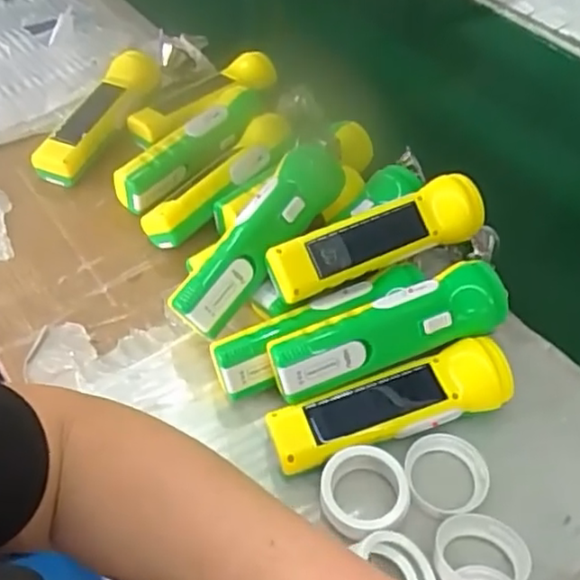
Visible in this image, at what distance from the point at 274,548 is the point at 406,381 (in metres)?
0.192

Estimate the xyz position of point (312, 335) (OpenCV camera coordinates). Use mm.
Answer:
(14, 30, 419)

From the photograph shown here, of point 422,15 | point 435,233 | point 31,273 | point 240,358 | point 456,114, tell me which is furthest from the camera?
point 456,114

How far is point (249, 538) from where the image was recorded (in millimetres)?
266

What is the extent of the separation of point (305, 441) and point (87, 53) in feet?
1.773

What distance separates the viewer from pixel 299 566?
25.8cm

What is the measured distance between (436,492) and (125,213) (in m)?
0.351

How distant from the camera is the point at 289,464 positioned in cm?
40.0

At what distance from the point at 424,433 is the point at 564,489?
9.5 centimetres

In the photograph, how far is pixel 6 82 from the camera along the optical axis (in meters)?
0.682

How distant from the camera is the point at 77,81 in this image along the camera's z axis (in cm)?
69.1

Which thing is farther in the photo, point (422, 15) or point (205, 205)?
point (422, 15)

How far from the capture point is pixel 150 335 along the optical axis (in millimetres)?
486

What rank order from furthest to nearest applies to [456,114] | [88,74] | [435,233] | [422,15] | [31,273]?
[456,114], [422,15], [88,74], [31,273], [435,233]

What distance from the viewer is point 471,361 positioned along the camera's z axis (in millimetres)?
434

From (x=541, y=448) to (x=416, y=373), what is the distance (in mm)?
99

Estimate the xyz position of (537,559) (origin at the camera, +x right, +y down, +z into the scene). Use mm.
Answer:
(151, 165, 390)

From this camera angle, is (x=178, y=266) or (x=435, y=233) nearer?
(x=435, y=233)

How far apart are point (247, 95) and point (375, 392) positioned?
0.333 meters

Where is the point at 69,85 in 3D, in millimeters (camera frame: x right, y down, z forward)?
(-237, -220, 689)

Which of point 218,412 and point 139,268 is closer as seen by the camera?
point 218,412

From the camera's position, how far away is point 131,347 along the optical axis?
0.477 m

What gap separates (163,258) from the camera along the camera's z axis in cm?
54.0
